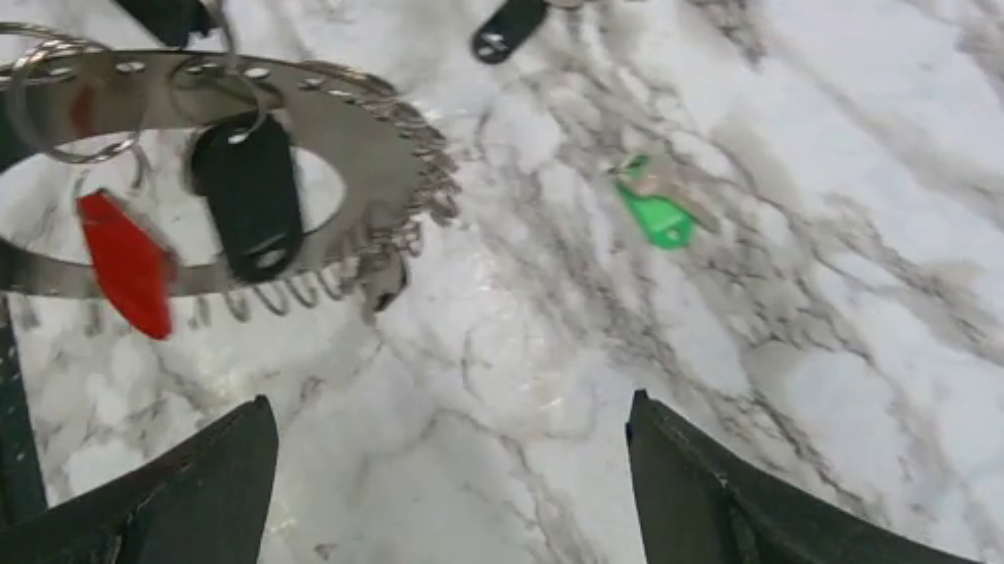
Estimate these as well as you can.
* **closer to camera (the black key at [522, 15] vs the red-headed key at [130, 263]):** The red-headed key.
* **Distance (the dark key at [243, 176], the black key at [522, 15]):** 27.6 centimeters.
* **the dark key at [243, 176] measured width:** 1.9 centimeters.
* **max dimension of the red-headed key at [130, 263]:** 2.7 centimeters.
